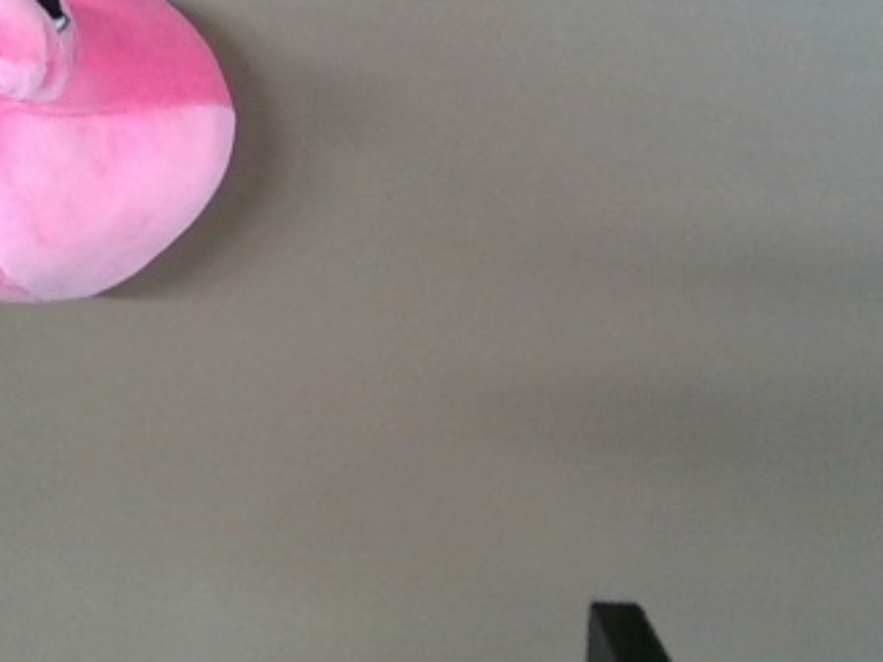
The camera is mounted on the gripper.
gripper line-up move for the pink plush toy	12.0 centimetres left, 7.9 centimetres up
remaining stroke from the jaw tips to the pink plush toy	24.9 centimetres
